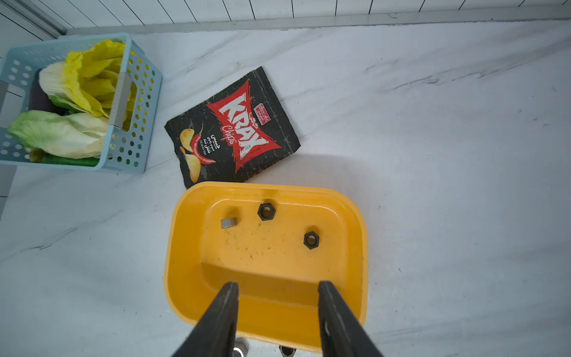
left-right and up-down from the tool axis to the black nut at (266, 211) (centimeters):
2.0 left / 9.1 down
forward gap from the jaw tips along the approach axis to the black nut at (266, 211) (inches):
7.5
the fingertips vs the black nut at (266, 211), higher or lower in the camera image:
lower
